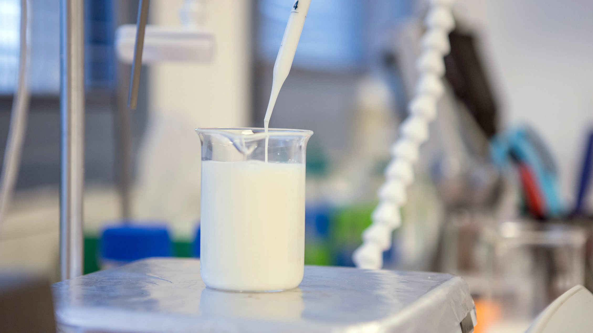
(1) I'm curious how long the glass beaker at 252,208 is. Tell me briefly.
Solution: Approximately 9.7 cm.
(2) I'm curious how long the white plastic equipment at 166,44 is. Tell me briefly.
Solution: Approximately 8.2 cm.
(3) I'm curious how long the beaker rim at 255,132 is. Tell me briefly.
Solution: Approximately 6.9 cm.
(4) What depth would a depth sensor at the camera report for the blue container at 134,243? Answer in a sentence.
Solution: The camera is 79.7 cm from the blue container at 134,243.
